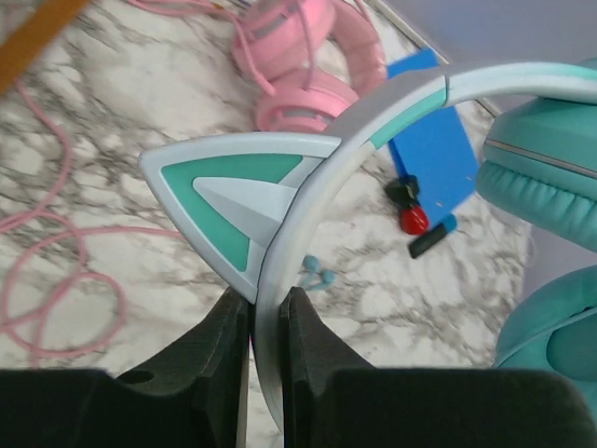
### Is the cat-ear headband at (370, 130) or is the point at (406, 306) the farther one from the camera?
the point at (406, 306)

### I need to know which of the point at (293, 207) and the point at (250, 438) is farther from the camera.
the point at (250, 438)

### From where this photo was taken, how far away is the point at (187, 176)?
0.112 m

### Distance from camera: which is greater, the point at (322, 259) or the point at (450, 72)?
the point at (322, 259)

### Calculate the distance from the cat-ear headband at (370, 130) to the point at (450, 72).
0.025 m

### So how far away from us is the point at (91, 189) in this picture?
0.356 m

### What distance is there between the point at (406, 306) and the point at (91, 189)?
0.436 m

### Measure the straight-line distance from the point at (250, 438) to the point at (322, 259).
0.214 m

